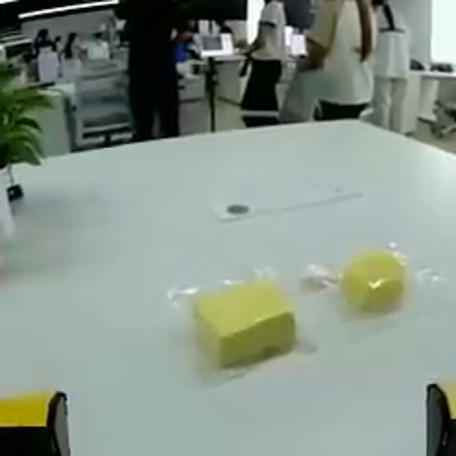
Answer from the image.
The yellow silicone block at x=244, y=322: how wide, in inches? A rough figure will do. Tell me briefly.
4 inches

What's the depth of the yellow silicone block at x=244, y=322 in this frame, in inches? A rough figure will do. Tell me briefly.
It's about 14 inches away.

